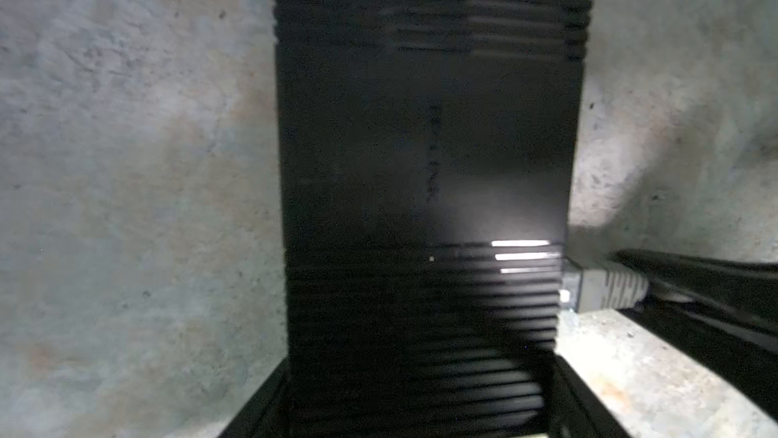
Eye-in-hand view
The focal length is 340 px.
**do i go right to grab the plug at (606, 285)?
A: Yes
B: No**
A

**Along the line the hand is pointing, how far ahead of the fingertips does the plug at (606, 285) lie?**
1.0 cm

**In the wrist cam view, is the plug at (606, 285) up or down from where the gripper points, and by how much?**
up: 2.0 cm

